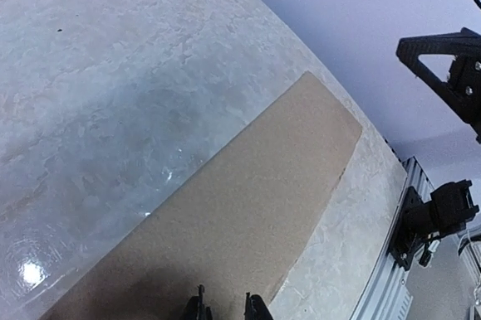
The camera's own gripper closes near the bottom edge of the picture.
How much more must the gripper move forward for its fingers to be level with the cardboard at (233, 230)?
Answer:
About 34 mm, forward only.
